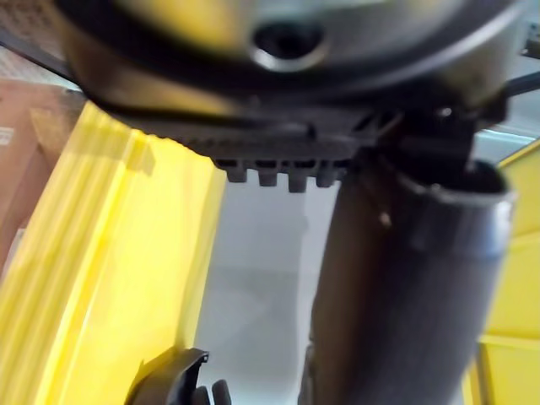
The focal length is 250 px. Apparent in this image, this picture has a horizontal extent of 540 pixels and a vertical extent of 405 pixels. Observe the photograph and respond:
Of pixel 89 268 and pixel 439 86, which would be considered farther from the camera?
pixel 89 268

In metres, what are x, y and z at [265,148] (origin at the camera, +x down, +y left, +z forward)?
(-0.019, 0.004, 0.071)

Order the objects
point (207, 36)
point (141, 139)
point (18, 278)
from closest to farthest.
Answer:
1. point (207, 36)
2. point (18, 278)
3. point (141, 139)

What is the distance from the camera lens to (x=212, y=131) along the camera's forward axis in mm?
61

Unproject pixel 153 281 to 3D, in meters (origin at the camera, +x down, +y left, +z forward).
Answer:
(0.073, 0.143, 0.285)

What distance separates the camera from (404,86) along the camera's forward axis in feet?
0.156

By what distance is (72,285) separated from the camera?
0.501 feet

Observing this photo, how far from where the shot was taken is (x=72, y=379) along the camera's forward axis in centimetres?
15.3

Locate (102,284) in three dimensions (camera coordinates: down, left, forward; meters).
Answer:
(0.047, 0.122, 0.173)

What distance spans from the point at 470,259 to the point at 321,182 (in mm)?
77

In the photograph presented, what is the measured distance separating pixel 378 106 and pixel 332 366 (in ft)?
0.198

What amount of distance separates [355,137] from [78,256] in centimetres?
17.8

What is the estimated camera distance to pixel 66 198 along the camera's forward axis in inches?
6.36

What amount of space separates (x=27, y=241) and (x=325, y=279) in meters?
0.188

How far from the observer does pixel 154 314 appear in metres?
0.306

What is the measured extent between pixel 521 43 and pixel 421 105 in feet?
0.072

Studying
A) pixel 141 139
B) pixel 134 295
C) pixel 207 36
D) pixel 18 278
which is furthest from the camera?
pixel 134 295

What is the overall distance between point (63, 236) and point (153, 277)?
134mm

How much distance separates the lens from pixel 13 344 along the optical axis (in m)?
0.141

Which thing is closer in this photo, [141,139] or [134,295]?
[141,139]

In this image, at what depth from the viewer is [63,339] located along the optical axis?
151mm

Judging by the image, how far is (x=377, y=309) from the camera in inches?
1.99

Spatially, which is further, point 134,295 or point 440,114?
point 134,295
